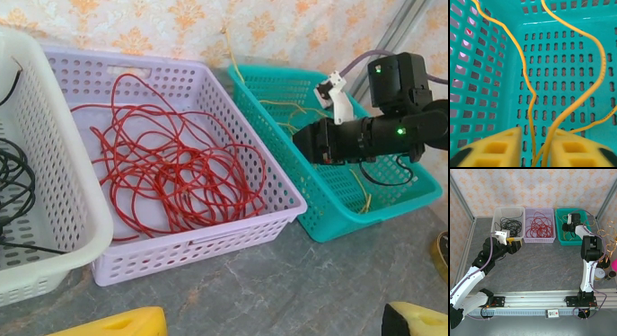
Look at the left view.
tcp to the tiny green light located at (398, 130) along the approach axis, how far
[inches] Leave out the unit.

14.3

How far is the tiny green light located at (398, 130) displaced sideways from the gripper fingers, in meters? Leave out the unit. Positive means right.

+0.155

